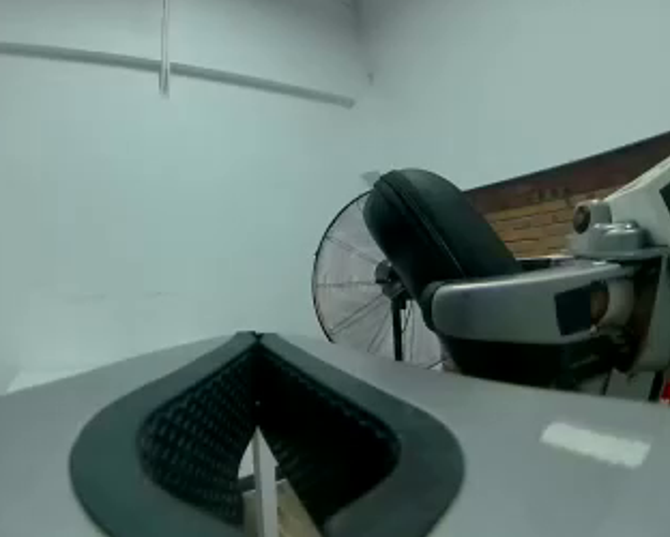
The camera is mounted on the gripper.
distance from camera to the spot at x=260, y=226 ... 1.5 meters
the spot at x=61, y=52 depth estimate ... 0.8 meters
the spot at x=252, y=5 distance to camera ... 1.4 meters
